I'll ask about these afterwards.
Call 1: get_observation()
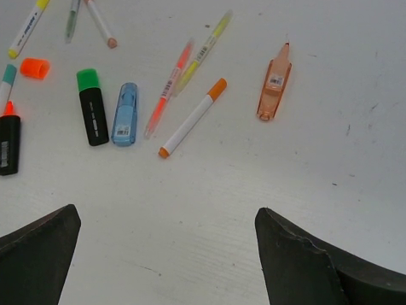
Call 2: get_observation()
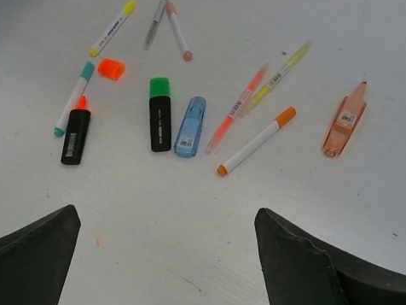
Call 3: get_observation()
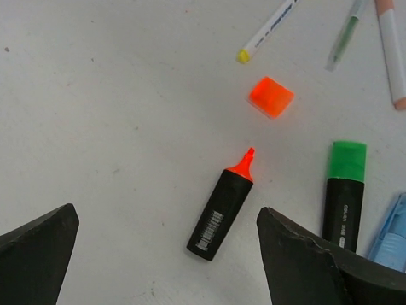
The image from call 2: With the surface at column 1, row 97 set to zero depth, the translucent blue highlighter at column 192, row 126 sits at -2.5 inches.
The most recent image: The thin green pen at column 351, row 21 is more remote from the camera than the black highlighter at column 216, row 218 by 2.2 inches.
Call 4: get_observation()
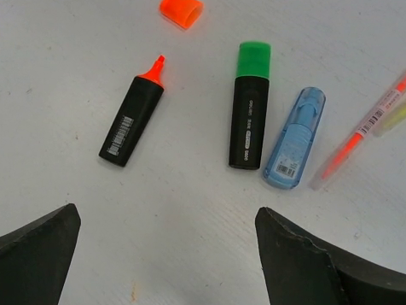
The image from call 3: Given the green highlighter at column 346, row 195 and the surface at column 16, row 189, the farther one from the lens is the surface at column 16, row 189.
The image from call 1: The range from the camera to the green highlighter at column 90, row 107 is 15.6 inches.
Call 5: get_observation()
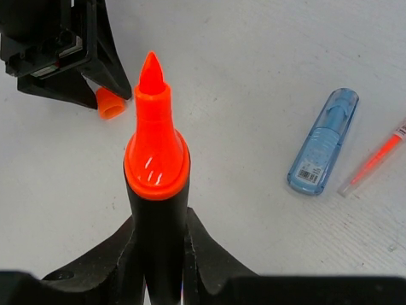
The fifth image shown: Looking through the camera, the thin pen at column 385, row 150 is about 9.6 inches away.
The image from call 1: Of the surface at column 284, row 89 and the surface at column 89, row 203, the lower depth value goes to the surface at column 89, row 203.
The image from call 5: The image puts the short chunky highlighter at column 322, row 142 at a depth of 9.9 inches.
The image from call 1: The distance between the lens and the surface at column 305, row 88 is 16.2 inches.
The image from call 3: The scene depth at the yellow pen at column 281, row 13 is 13.2 inches.
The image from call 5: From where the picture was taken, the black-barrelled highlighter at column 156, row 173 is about 3.0 inches away.
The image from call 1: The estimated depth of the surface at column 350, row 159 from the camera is 14.4 inches.
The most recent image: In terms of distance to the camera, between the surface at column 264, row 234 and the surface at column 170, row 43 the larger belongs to the surface at column 170, row 43.
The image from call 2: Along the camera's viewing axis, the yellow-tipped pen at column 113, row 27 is 20.6 inches out.
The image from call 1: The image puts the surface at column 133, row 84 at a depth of 16.3 inches.
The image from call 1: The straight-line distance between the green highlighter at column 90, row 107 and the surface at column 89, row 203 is 4.6 inches.
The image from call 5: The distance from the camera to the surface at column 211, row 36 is 13.1 inches.
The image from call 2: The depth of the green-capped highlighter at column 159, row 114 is 16.4 inches.
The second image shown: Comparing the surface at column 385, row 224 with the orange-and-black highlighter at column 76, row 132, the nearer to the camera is the surface at column 385, row 224.
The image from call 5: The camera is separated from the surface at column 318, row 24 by 11.8 inches.
